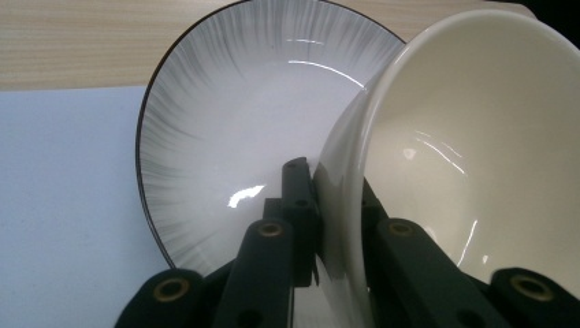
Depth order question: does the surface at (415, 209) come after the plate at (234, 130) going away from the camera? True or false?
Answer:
false
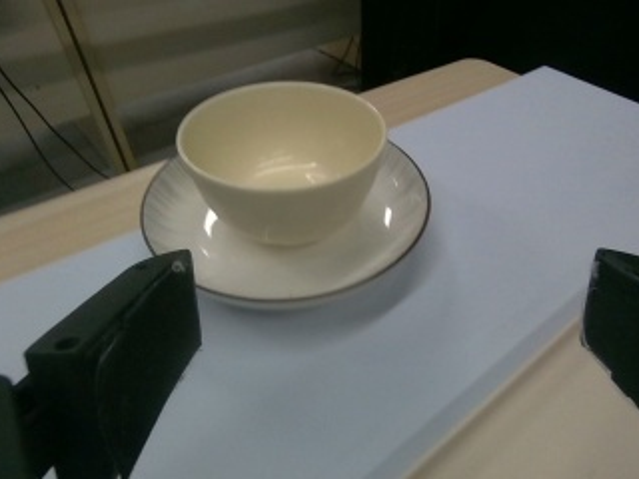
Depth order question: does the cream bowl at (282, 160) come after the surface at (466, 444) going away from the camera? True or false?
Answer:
true
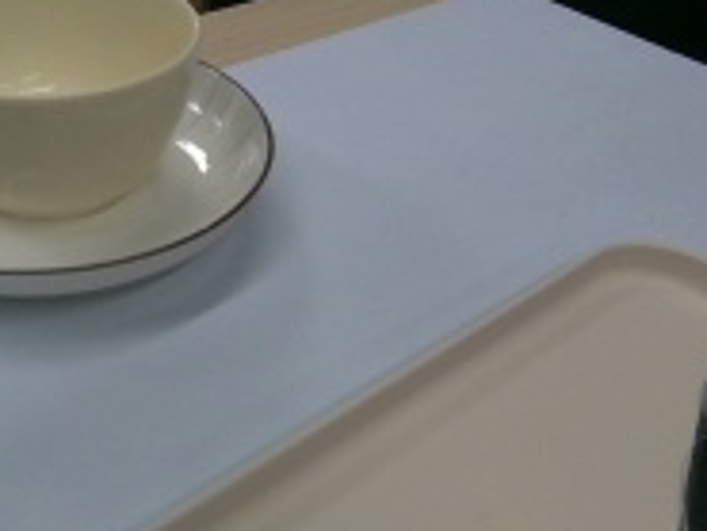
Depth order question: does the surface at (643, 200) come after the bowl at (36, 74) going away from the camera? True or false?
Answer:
true
